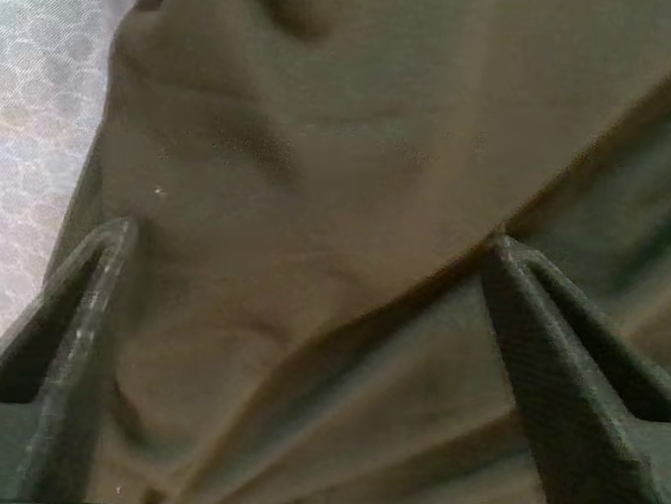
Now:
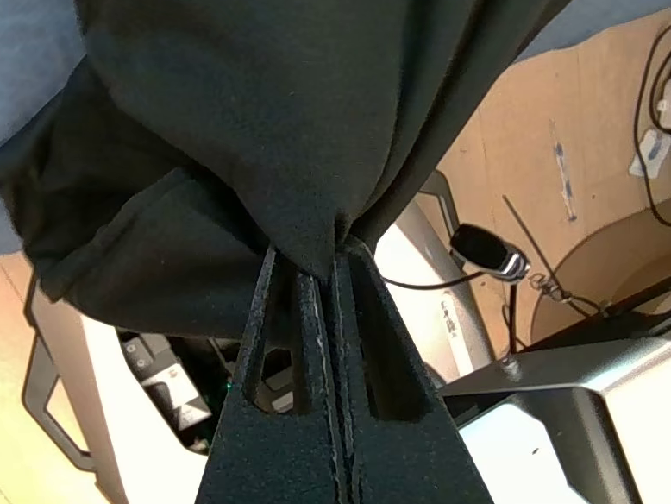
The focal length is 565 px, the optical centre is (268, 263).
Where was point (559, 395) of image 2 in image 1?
out of view
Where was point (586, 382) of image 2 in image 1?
out of view
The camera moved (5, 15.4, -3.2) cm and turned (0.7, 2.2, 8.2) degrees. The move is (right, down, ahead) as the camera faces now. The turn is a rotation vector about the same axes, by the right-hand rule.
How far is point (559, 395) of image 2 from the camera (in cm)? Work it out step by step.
Same point in image 1: out of view, so can't triangulate
Depth by eye ≈ 29.5 cm
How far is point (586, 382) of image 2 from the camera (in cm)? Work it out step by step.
Same point in image 1: out of view, so can't triangulate
Depth by eye ≈ 28.8 cm
